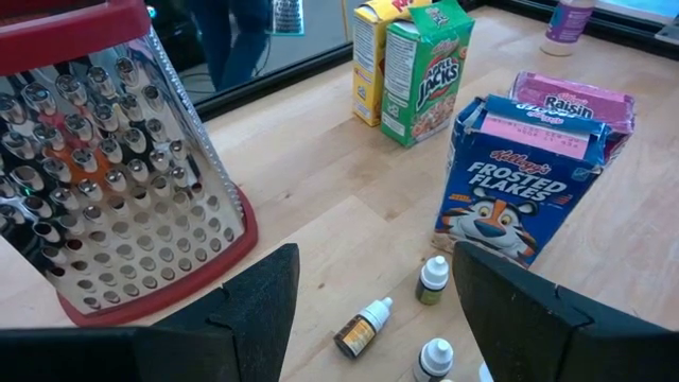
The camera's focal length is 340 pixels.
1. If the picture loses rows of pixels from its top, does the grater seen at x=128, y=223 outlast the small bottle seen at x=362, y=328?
No.
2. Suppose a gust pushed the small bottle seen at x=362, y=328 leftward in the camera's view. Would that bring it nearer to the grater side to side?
Yes.
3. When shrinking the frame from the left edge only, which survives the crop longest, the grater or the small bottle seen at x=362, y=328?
The small bottle.
